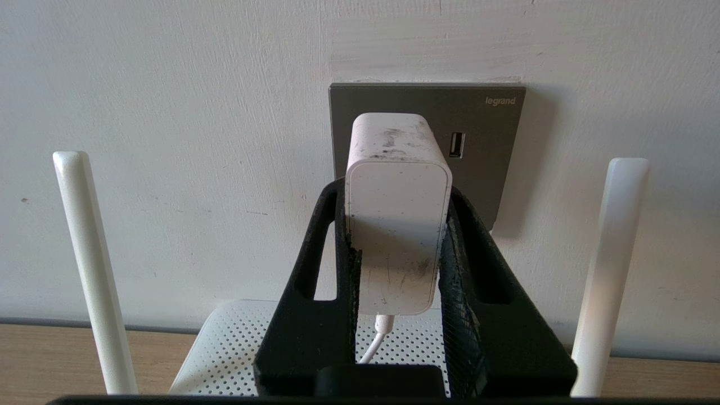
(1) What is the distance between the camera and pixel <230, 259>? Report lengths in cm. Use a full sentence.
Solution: The distance from the camera to pixel <230, 259> is 23.7 cm.
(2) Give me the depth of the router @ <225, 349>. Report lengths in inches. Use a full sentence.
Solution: In camera coordinates, the router @ <225, 349> has a depth of 9.1 in.
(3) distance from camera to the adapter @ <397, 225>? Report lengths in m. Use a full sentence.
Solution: The camera is separated from the adapter @ <397, 225> by 0.108 m.
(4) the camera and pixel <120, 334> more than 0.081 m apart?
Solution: Yes.
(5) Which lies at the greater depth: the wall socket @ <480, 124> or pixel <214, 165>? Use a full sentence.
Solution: Of the pair the wall socket @ <480, 124> and pixel <214, 165>, the one farther out is pixel <214, 165>.
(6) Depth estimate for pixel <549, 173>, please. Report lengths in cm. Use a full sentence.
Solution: Relative to the camera, pixel <549, 173> sits at a depth of 19.2 cm.
